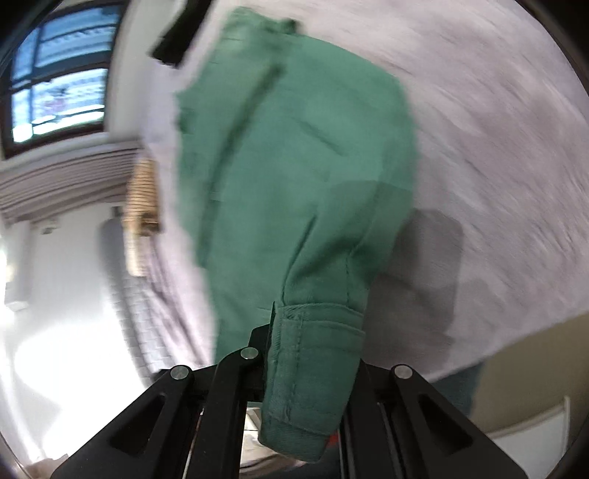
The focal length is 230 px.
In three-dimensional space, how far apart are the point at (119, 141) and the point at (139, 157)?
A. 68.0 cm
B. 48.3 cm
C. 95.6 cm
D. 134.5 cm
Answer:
A.
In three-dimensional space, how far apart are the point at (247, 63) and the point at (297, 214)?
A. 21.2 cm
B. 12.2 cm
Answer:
A.
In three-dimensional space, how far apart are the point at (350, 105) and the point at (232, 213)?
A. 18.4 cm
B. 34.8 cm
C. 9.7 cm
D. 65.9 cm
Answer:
A.
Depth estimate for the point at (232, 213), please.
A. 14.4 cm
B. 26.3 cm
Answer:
B.
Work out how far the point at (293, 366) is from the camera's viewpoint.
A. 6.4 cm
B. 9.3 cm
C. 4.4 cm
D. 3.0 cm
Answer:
A.
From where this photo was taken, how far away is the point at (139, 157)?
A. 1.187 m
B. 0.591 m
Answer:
A.
